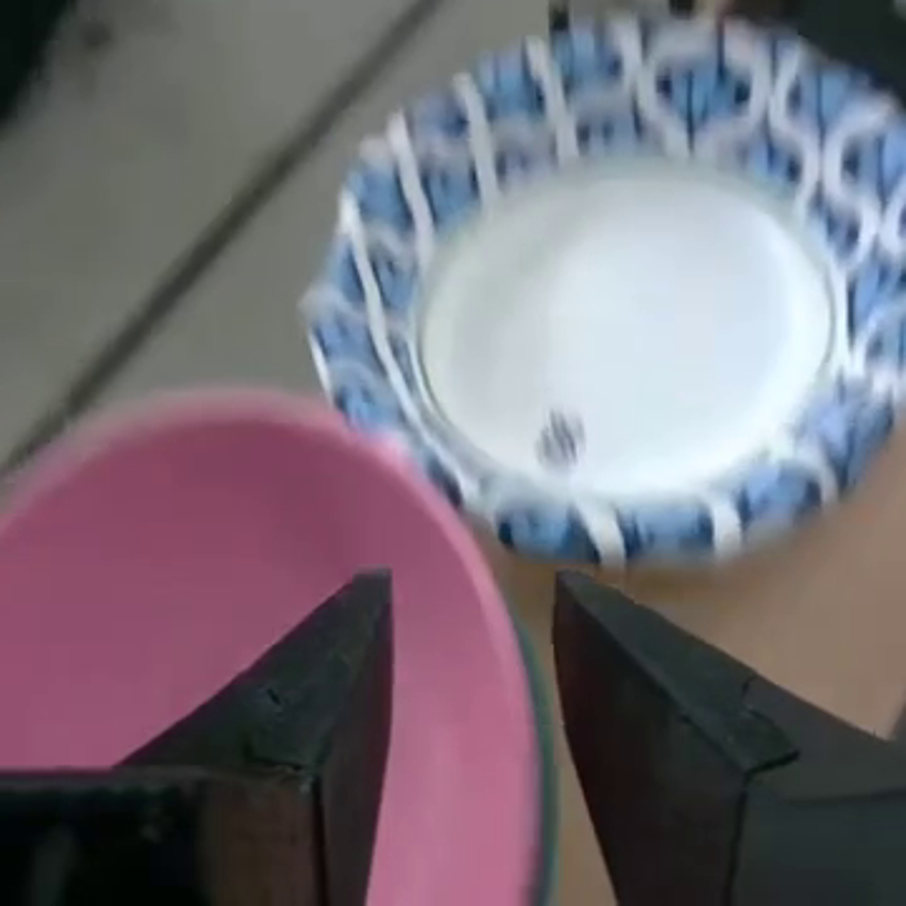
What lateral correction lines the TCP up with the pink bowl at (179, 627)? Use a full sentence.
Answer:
The left/right gap between the gripper fingers and the pink bowl at (179, 627) measures 2.6 inches to the left.
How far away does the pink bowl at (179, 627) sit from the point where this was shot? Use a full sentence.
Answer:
Relative to the camera, the pink bowl at (179, 627) sits at a depth of 8.2 inches.
